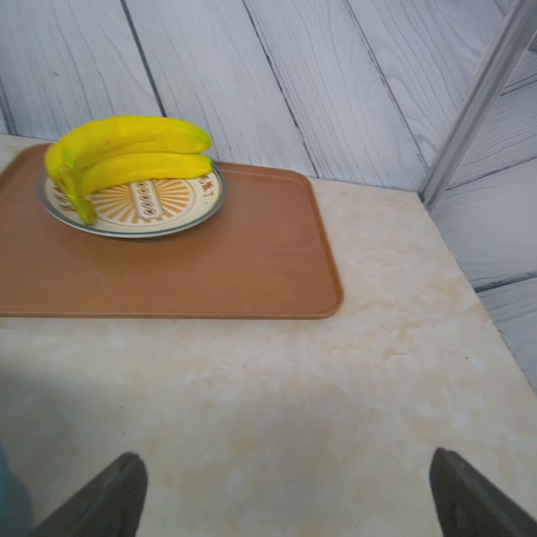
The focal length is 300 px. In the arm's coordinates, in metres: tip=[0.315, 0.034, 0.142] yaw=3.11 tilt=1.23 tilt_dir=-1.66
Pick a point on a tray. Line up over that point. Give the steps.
Tray: at (10, 263)
Where the gripper would land: (256, 526)
Offset right in the picture ≈ -0.244 m
Offset up in the picture ≈ 0.173 m
Picture right, in the arm's axes = (cos(yaw), sin(yaw)) = (cos(3.11), sin(3.11)) = (-1.000, 0.032)
Picture up, in the arm's axes = (-sin(yaw), cos(yaw)) = (-0.032, -1.000)
Move = offset right × picture right + offset up × picture up = -0.244 × (-1.000, 0.032) + 0.173 × (-0.032, -1.000) = (0.238, -0.181) m
New position = tip + move = (0.315, 0.034) + (0.238, -0.181) = (0.553, -0.147) m
Distance to move = √(0.238² + (-0.181)²) = 0.299 m
Already lined up (within 0.02 m)? 0.299 ≥ 0.02, so no
